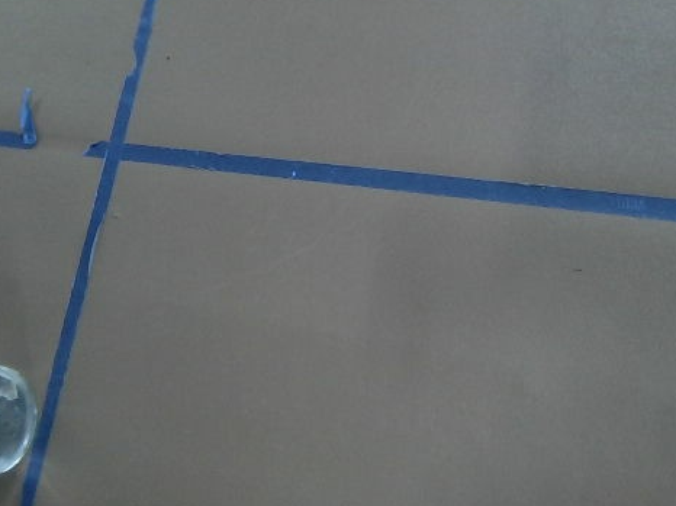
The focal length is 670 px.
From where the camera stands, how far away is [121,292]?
376 millimetres

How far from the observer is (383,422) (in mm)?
314

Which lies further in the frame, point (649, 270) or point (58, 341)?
point (58, 341)

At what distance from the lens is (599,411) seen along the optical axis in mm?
284

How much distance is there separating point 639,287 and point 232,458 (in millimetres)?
210

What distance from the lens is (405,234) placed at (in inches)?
12.96

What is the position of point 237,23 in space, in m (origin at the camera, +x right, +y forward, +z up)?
(-0.056, 0.387, 0.128)

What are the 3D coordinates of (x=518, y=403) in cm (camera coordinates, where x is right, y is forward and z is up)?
(8.1, 29.5, -6.8)

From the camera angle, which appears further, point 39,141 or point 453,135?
point 39,141

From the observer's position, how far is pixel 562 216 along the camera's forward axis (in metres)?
0.306

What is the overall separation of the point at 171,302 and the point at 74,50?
6.84 inches

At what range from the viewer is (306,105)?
0.362 meters

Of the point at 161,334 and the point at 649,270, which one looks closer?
the point at 649,270

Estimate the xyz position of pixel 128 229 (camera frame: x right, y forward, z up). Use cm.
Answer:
(-11.6, 38.3, 1.3)

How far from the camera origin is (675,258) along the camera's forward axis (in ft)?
0.938

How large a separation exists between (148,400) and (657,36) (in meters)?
0.310

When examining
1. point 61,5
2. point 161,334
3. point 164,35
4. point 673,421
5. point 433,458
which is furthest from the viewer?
point 61,5

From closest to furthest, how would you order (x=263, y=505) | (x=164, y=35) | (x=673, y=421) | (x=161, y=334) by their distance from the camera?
1. (x=673, y=421)
2. (x=263, y=505)
3. (x=161, y=334)
4. (x=164, y=35)

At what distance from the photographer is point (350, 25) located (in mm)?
363

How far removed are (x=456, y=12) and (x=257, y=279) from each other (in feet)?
0.560

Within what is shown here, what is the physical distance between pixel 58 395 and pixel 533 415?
0.253 metres

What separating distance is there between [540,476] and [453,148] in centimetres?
15.9

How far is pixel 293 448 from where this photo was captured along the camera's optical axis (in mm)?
326
